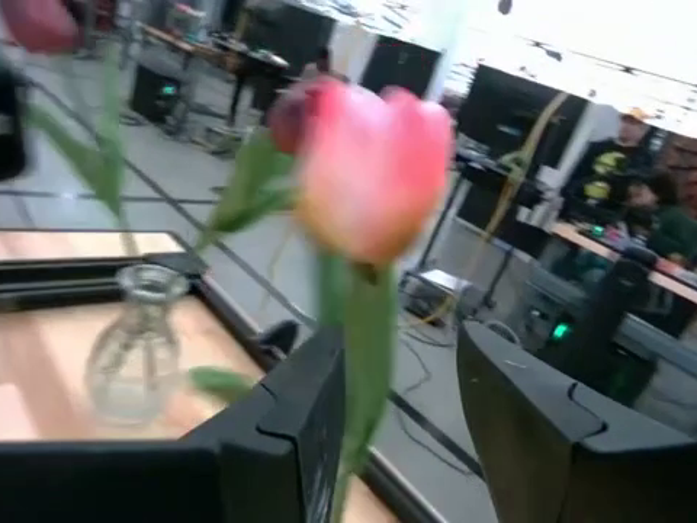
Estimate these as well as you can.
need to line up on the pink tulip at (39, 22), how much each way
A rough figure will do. left: 8 inches, up: 4 inches
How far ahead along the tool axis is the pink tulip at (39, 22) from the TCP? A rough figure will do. 8 inches
